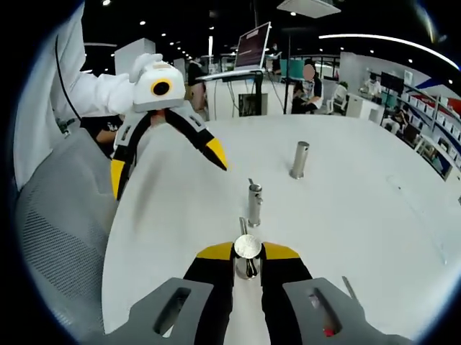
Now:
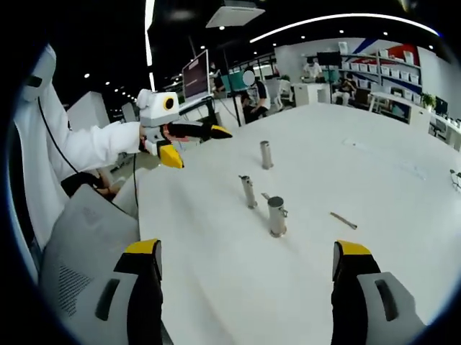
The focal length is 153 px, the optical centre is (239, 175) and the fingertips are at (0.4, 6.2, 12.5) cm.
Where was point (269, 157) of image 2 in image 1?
[303, 164]
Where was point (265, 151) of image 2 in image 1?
[301, 155]
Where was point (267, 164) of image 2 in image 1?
[296, 173]
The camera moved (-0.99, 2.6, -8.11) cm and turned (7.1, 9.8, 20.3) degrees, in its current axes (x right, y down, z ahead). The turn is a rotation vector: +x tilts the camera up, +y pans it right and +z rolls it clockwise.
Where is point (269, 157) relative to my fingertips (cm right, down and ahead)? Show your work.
In image 1: (303, 164)
Lens distortion: too large to triangulate
Depth ~ 34.1 cm
Right of the camera ~ 6.8 cm
Down from the camera ~ -4.3 cm
Offset = (right, down, depth) - fingertips = (6.8, -4.3, 34.1) - (0.4, 6.2, 12.5) = (6.4, -10.5, 21.6) cm
Would closing now pinch that exact spot? no
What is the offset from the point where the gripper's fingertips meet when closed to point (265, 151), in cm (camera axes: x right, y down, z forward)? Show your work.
In image 1: (301, 155)
Lens distortion: too large to triangulate
Depth ~ 32.9 cm
Right of the camera ~ 5.6 cm
Down from the camera ~ -5.4 cm
Offset = (right, down, depth) - fingertips = (5.6, -5.4, 32.9) - (0.4, 6.2, 12.5) = (5.2, -11.6, 20.4) cm
Would closing now pinch that exact spot? no
